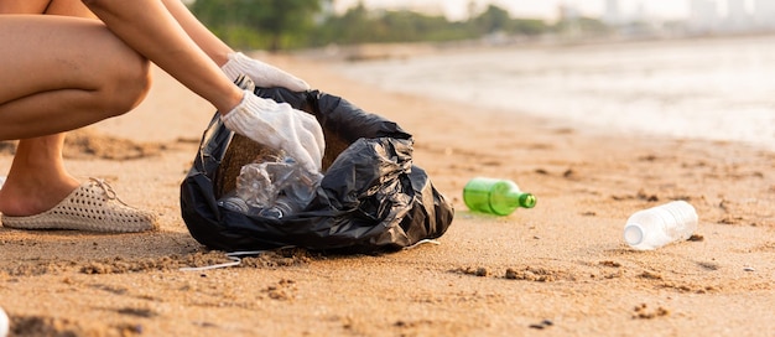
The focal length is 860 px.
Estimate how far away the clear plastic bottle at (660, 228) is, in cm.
281.6
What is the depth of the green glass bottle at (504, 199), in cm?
338.9
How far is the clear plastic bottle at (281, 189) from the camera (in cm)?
249.8
